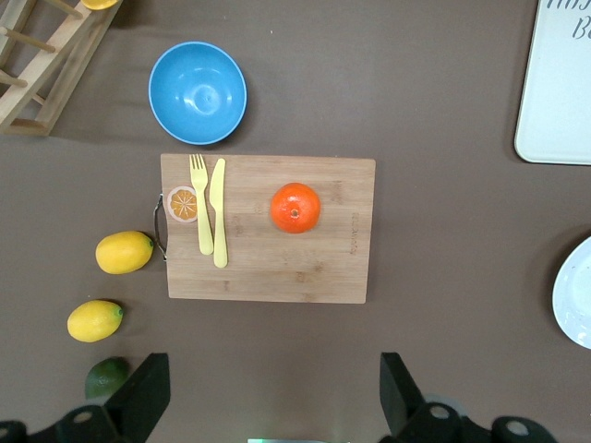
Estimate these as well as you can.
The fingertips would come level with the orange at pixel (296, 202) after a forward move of 347 millimetres.
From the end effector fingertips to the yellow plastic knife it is 423 millimetres.
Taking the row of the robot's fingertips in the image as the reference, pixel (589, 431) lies below it.
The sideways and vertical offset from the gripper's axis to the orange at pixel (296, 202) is 7 millimetres right and 64 millimetres up.
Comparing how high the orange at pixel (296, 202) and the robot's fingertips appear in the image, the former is higher.
